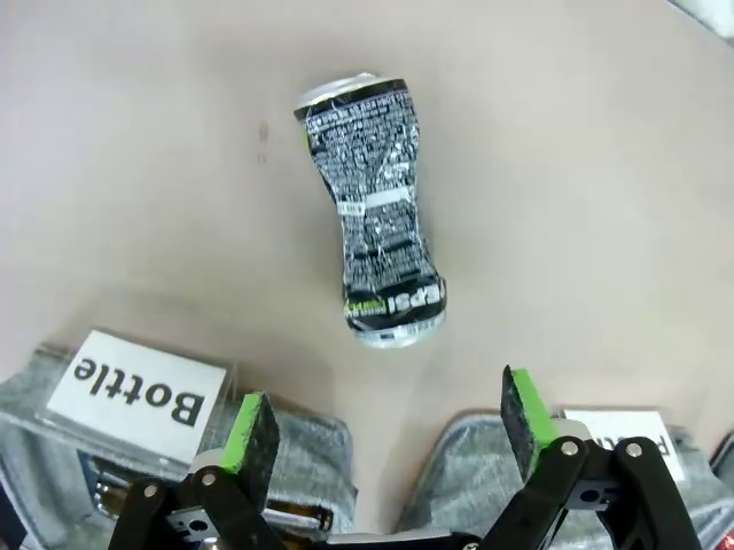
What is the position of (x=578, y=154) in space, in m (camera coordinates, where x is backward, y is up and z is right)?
(-0.228, 0.079, 0.132)

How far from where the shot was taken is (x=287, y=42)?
0.204m

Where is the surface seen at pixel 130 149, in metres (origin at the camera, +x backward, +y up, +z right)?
(-0.219, 0.081, -0.146)

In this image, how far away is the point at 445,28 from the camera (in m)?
0.203

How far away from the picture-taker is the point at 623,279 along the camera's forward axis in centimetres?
25.8

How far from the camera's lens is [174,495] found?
9.1 centimetres

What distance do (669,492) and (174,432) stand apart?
24.2 centimetres

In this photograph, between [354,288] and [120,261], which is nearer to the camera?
[354,288]

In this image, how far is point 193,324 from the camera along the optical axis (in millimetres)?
260

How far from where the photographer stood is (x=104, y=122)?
8.34 inches

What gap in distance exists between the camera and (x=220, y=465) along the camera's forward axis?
101 mm

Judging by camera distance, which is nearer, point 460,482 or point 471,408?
point 460,482

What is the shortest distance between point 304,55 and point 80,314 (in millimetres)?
237

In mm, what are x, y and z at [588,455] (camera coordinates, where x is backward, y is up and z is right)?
(-89, -44, 56)

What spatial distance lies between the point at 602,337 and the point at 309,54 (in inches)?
10.81

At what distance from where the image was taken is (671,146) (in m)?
0.226

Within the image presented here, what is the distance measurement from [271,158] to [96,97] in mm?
127

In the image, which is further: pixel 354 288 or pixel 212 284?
pixel 212 284

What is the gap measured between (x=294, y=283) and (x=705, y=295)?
32.8 centimetres

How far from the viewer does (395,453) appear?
0.302 m
